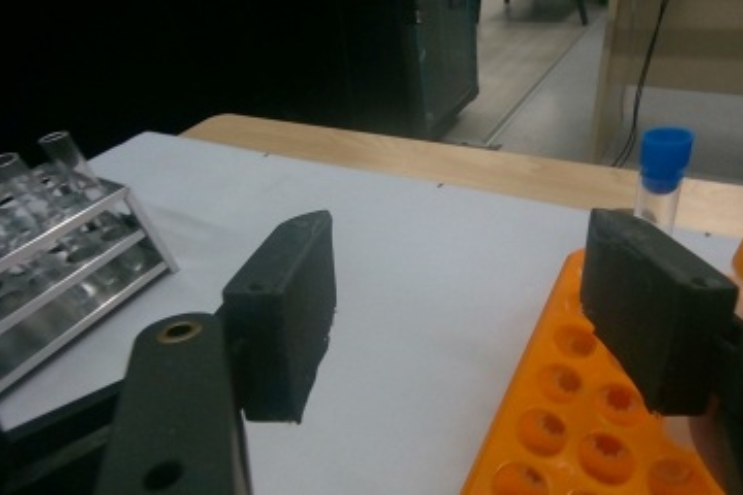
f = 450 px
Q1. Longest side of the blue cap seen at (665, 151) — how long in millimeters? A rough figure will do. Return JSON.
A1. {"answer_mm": 21}

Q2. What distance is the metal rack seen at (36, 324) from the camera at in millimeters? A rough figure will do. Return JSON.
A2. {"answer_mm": 269}

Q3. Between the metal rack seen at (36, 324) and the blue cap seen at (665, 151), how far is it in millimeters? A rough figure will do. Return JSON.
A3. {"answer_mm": 347}

